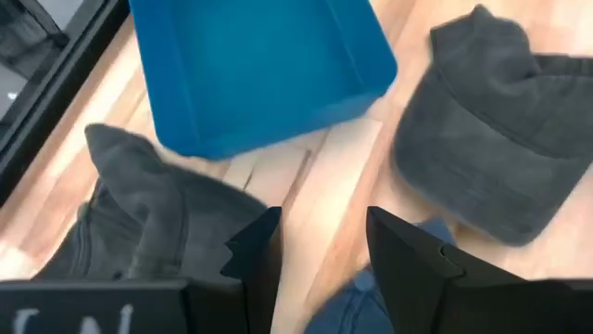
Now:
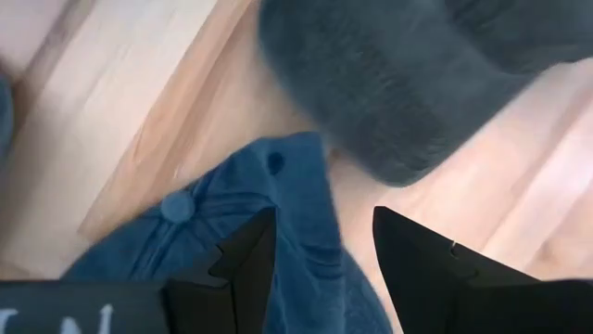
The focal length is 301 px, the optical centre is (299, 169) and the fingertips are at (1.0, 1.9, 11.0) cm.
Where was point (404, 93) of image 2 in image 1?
[495, 183]
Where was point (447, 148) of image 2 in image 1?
[543, 216]
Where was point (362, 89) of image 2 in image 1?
[469, 186]
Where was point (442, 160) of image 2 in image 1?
[545, 225]
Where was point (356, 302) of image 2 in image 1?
out of view
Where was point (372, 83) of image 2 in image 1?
[473, 182]
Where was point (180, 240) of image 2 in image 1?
[366, 306]
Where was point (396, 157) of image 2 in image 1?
[505, 224]
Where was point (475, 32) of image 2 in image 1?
[530, 141]
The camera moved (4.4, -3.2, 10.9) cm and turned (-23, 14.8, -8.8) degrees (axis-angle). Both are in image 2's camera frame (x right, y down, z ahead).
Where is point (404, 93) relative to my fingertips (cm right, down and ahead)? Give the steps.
Same point in image 1: (495, 183)
Lens distortion: small
Corrected for the turn = (495, 183) rotated by (23, -14.8, 8.8) degrees = (409, 86)
Parallax in y = 86 - 93 = -7 px, too small to triangulate
Estimated depth: about 13.5 cm
Right of the camera = (x - centre x) * depth / focal length = (404 - 299) * 13.5 / 301 = 4.7 cm
Down from the camera = (y - centre y) * depth / focal length = (93 - 169) * 13.5 / 301 = -3.4 cm
Offset = (right, down, depth) - fingertips = (4.7, -3.4, 13.5) - (1.0, 1.9, 11.0) = (3.7, -5.3, 2.5) cm
Would the fingertips close on that exact spot? no
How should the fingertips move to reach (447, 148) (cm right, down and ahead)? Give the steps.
Same point in image 1: (543, 216)
Lens distortion: small
Corrected for the turn = (543, 216) rotated by (23, -14.8, 8.8) degrees = (434, 122)
Parallax in y = 122 - 148 = -26 px
Pixels from centre = 122 - 169 = -47 px
Depth = (focal length * move down - pixels from centre * move ahead) / parallax = (301 * (-3.2) - (-47) * 10.9) / (-26) = (-963.2 - (-512.3)) / (-26) = -450.9 / (-26) = 17.3 cm
Right of the camera = (x - centre x) * depth / focal length = (447 - 299) * 17.3 / 301 = 8.5 cm
Down from the camera = (y - centre y) * depth / focal length = (148 - 169) * 17.3 / 301 = -1.2 cm
Offset = (right, down, depth) - fingertips = (8.5, -1.2, 17.3) - (1.0, 1.9, 11.0) = (7.5, -3.1, 6.3) cm
Would the fingertips close on that exact spot? no
